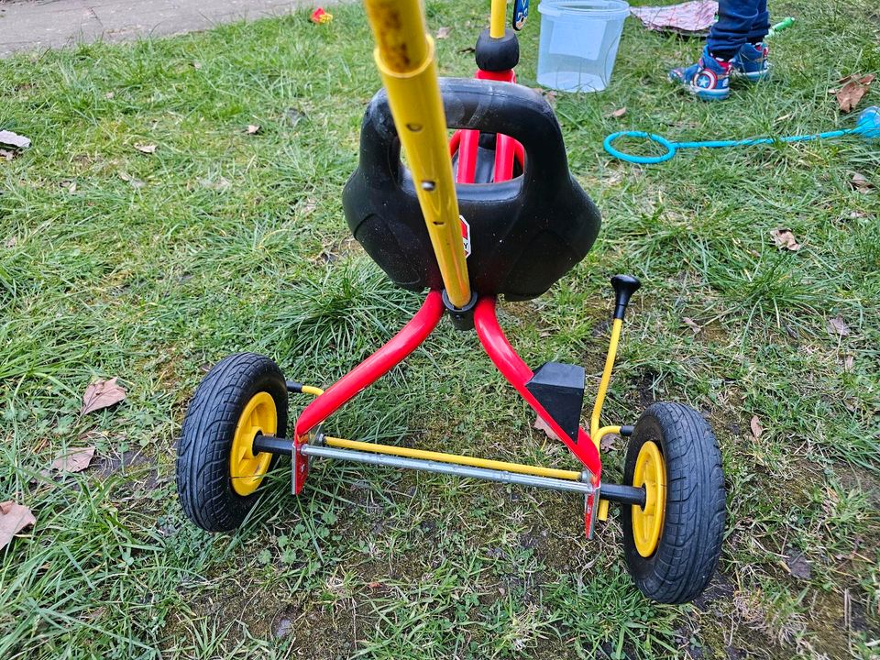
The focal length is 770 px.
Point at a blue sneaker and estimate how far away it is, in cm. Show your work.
Position in the image: (705, 78)
Endpoints: (669, 74), (730, 80)
Apparent size = √((730 − 669)² + (80 − 74)²) = 61 px
Real size ≈ 14.7 cm
Distance from the camera = focal length × real size ÷ apparent size = 770 × 14.7 ÷ 61 = 185.6 cm
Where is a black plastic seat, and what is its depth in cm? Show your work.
Position in the image: (493, 212)
Endpoints: (348, 181), (598, 214)
Apparent size = √((598 − 348)² + (214 − 181)²) = 252 px
Real size ≈ 26.8 cm
Distance from the camera = focal length × real size ÷ apparent size = 770 × 26.8 ÷ 252 = 81.9 cm
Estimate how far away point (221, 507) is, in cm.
93.8
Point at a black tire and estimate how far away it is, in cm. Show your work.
Position in the image: (683, 504)
Endpoints: (677, 601), (679, 403)
Apparent size = √((679 − 677)² + (601 − 403)²) = 198 px
Real size ≈ 22.2 cm
Distance from the camera = focal length × real size ÷ apparent size = 770 × 22.2 ÷ 198 = 86.3 cm
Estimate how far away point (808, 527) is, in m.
1.036
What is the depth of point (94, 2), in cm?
258.7
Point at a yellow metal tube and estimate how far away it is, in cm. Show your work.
Position in the image: (453, 459)
Endpoints: (324, 441), (579, 476)
Apparent size = √((579 − 324)² + (476 − 441)²) = 257 px
Real size ≈ 31.6 cm
Distance from the camera = focal length × real size ÷ apparent size = 770 × 31.6 ÷ 257 = 94.7 cm
